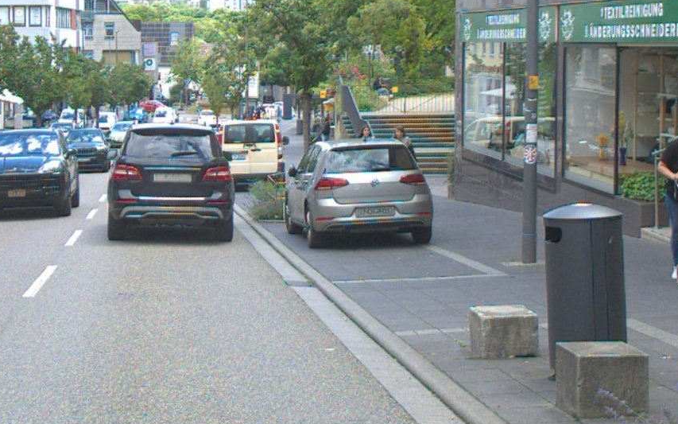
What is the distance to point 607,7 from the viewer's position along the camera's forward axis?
1876 centimetres

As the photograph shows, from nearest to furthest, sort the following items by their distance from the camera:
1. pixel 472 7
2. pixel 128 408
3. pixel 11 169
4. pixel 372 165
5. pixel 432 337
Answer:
pixel 128 408 < pixel 432 337 < pixel 372 165 < pixel 11 169 < pixel 472 7

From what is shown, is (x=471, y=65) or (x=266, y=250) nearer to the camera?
(x=266, y=250)

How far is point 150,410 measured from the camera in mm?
7477

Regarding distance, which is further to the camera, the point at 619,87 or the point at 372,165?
the point at 619,87

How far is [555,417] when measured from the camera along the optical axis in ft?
24.3

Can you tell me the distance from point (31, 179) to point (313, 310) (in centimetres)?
1365

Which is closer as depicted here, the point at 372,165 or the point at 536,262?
the point at 536,262

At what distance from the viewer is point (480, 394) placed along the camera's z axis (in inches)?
319

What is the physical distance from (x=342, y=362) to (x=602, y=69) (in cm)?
1255

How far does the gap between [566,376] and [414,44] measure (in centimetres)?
6031

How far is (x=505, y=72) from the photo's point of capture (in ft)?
79.4

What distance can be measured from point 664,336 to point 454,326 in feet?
5.77

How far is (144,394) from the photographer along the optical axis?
314 inches

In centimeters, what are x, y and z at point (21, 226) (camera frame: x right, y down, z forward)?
(-583, 27, 2326)

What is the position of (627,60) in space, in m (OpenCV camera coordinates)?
(4.56, -2.31, 20.97)

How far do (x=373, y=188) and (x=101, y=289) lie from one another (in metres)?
5.38

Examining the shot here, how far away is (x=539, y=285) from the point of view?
13.6 m

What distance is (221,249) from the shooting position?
1889 centimetres

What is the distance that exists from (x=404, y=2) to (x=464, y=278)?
5219 centimetres

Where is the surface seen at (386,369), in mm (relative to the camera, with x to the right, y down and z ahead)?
(321, 1045, 9132)

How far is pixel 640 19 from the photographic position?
1765 cm

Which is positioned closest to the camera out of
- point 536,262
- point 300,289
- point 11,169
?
point 300,289
